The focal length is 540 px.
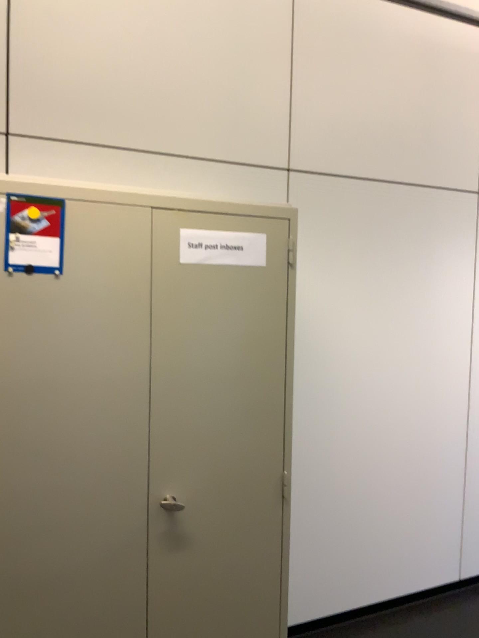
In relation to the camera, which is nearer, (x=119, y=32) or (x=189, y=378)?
(x=189, y=378)

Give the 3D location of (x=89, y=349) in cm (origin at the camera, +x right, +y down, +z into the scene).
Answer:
(-43, 11, 154)

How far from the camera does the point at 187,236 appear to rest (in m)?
1.64

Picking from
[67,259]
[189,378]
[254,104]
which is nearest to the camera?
[67,259]

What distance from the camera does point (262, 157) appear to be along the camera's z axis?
2.29m

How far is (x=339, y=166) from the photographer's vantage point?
2.45m

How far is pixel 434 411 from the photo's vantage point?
2.78m

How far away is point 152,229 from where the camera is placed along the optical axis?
160 cm

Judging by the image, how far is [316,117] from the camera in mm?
2385

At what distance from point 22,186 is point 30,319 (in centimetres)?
36

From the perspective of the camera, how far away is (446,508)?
112 inches

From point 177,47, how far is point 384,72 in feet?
3.34

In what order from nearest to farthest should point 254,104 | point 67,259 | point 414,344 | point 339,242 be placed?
1. point 67,259
2. point 254,104
3. point 339,242
4. point 414,344

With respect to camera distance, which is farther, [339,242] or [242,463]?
[339,242]

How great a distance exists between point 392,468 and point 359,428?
30 centimetres

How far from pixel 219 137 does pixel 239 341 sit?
95 cm

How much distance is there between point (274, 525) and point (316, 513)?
0.74 meters

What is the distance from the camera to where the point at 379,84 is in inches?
98.9

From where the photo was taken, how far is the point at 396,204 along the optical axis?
2600 mm

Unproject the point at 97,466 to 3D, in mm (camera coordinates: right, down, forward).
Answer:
(-414, 452, 1568)

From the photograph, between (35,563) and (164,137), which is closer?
(35,563)

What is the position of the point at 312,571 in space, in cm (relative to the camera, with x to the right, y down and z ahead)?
(34, 121, 250)

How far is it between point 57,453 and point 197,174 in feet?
3.95
